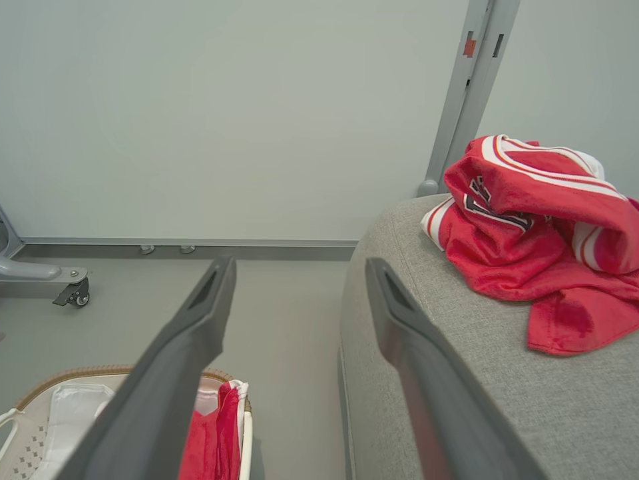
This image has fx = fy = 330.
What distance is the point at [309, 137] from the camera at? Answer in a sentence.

From where the picture was taken, the point at [309, 137] is about 62.6 centimeters away.

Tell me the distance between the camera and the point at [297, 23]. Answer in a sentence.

Looking through the camera, the point at [297, 23] is about 51.5 centimeters away.

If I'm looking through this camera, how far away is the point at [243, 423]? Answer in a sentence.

The z-distance from the camera to the point at [243, 423] is 36.1 centimeters.

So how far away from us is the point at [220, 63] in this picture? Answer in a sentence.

The depth at the point at [220, 63] is 53.8 centimeters.

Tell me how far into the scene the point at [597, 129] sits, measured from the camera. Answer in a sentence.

The point at [597, 129] appears at a camera distance of 64.8 centimeters.

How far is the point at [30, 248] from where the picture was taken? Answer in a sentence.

The distance between the lens and the point at [30, 248] is 79.8 centimeters.

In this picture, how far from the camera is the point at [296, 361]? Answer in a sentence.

From the viewpoint of this photo, the point at [296, 361] is 59.8 centimeters away.

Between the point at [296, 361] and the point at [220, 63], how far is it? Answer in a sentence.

In the real scene, the point at [220, 63] and the point at [296, 361] are separated by 54.2 centimeters, point to point.

